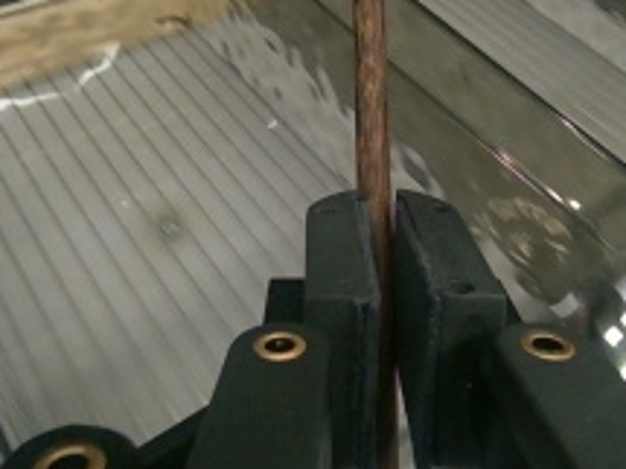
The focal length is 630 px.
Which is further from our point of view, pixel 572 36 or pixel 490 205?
pixel 572 36

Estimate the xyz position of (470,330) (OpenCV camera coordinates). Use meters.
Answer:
(0.019, 0.011, 0.075)

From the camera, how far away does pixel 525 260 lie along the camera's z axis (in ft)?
0.670

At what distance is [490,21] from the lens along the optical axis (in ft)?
1.184

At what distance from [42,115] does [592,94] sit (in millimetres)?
276

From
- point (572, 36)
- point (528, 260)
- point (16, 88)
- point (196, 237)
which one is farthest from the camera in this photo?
point (572, 36)

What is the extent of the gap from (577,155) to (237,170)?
14.0cm

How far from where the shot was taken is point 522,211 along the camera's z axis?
195 millimetres

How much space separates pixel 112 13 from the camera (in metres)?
0.308

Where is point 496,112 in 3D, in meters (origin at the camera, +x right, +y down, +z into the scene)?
(0.066, -0.044, 0.225)

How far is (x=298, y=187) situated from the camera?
27.5 centimetres

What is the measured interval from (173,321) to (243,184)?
0.228 feet

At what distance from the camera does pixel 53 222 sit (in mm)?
255

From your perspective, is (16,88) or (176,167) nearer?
(176,167)

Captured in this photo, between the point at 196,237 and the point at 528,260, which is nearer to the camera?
the point at 528,260

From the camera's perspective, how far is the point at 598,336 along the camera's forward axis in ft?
0.682

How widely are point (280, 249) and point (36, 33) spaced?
0.521 ft

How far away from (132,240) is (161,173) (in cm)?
3.6

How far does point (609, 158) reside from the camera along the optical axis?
19.4 centimetres

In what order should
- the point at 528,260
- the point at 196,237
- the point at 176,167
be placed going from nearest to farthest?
the point at 528,260 < the point at 196,237 < the point at 176,167

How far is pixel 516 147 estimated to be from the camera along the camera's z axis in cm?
22.5

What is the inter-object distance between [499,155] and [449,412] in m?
0.132

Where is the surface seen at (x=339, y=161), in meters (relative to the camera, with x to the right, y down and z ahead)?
(0.011, -0.032, 0.274)
